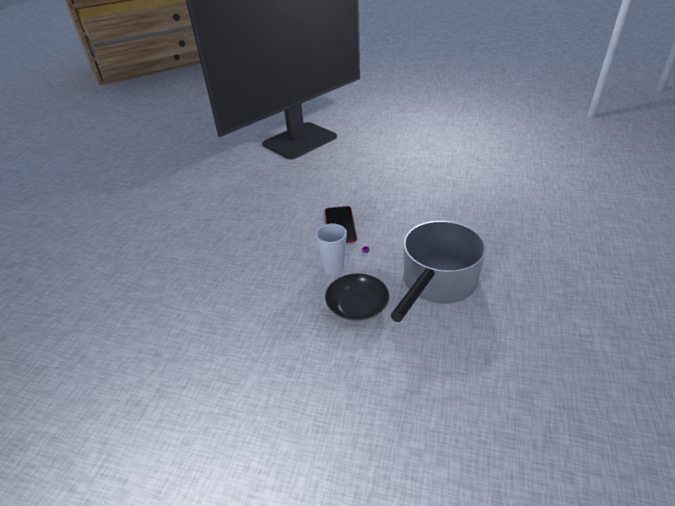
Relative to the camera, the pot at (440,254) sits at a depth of 1.11 m.
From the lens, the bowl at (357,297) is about 1.02 m away.
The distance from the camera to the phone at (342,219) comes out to 1.23 m.
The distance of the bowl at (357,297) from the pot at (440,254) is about 0.24 m.
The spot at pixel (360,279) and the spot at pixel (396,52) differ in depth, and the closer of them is the spot at pixel (360,279).
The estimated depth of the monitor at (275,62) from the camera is 1.39 m.
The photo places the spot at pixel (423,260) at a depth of 1.10 m.
